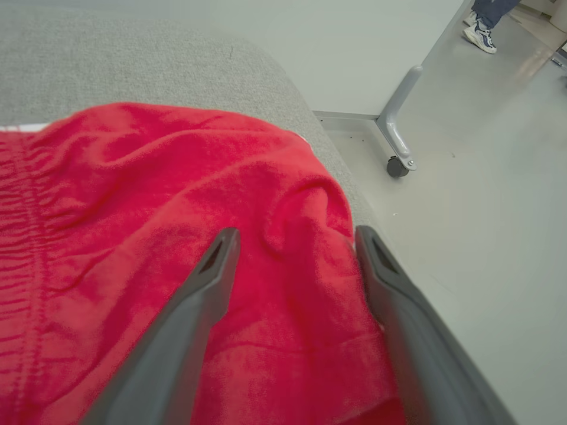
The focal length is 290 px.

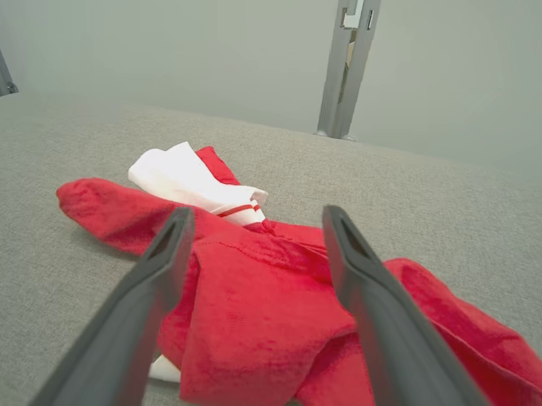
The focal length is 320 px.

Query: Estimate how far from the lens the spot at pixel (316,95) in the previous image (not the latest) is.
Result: It's 74.8 centimetres away.
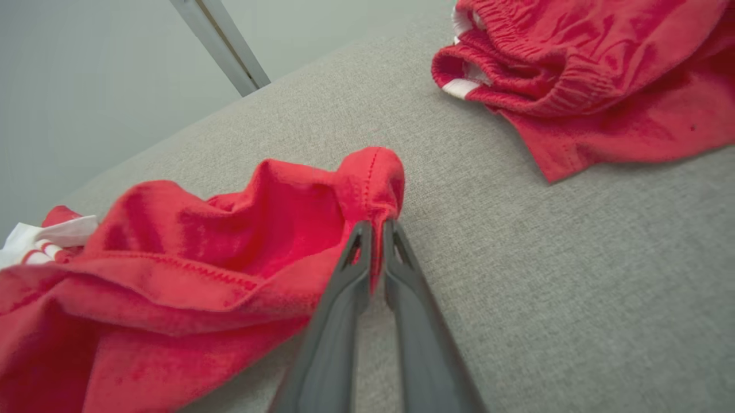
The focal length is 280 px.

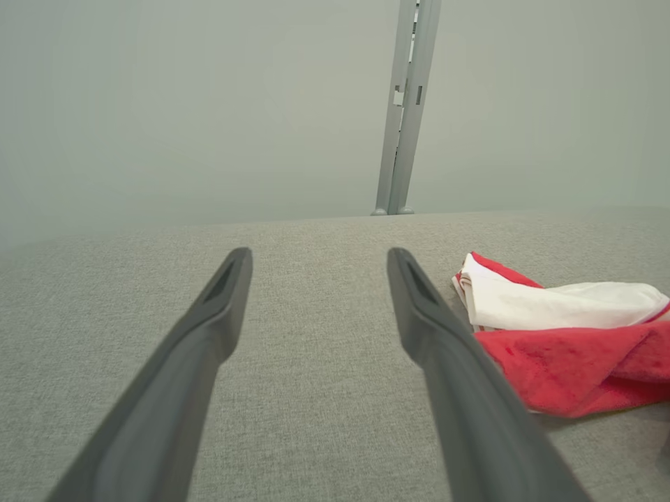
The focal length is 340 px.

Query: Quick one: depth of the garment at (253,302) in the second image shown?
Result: I'd estimate 17.5 centimetres.
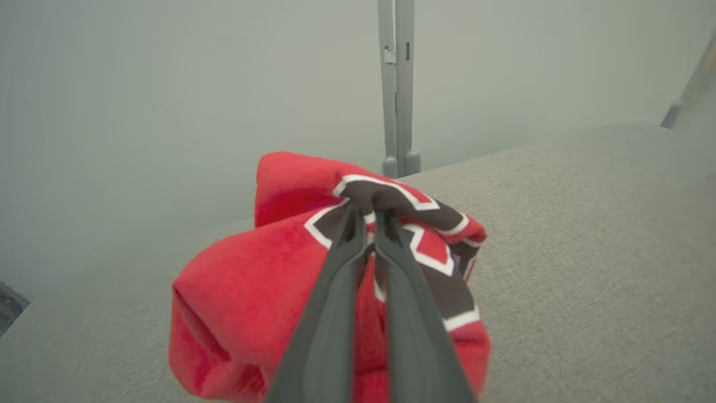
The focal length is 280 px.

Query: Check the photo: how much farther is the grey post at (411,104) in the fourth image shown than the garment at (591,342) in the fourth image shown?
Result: The grey post at (411,104) in the fourth image shown is farther by 47.9 centimetres.
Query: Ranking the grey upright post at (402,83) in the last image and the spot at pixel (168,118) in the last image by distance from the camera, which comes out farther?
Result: Probably the grey upright post at (402,83) in the last image.
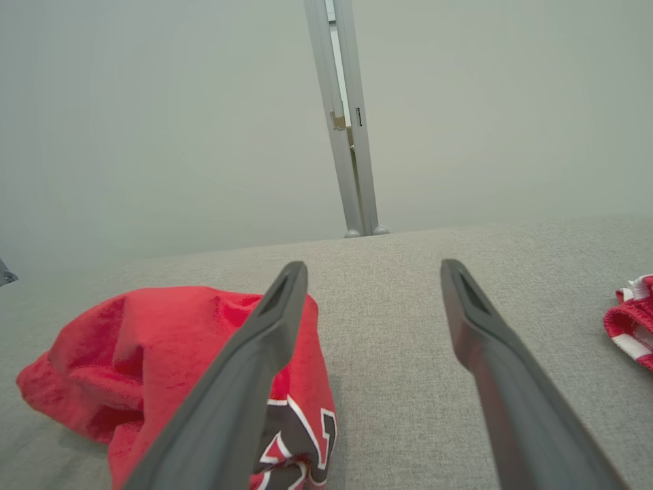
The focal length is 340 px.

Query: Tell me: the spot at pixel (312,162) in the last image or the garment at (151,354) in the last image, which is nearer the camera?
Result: The garment at (151,354) in the last image is nearer.
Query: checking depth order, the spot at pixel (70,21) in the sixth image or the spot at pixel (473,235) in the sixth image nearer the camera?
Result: It looks like the spot at pixel (473,235) in the sixth image is nearer.
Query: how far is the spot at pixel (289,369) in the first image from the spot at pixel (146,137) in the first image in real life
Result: They're about 10.3 centimetres apart.
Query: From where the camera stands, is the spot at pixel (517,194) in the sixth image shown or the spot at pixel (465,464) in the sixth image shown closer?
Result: The spot at pixel (465,464) in the sixth image shown sits closer.
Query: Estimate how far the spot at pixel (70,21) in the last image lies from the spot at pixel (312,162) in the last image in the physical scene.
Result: The distance is about 52.6 centimetres.
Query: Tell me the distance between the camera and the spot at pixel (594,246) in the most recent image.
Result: 34.3 centimetres, roughly.
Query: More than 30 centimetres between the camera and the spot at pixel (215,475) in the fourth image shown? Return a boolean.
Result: False
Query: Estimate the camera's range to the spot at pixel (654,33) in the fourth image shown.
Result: About 70.3 centimetres from the camera.
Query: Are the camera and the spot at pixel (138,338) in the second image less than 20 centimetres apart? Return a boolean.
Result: True
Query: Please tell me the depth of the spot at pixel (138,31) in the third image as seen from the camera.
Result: 51.2 centimetres, roughly.
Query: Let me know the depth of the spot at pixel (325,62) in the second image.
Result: The depth is 68.3 centimetres.
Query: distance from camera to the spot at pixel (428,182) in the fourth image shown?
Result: Approximately 78.2 centimetres.
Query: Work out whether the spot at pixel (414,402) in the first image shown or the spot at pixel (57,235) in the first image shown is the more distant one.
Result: The spot at pixel (57,235) in the first image shown is deeper.
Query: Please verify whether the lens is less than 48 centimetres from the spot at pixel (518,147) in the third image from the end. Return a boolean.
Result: False
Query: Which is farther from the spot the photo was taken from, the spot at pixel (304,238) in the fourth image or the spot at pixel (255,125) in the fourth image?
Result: The spot at pixel (255,125) in the fourth image is the more distant one.
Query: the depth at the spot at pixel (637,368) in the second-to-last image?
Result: Estimated at 18.6 centimetres.
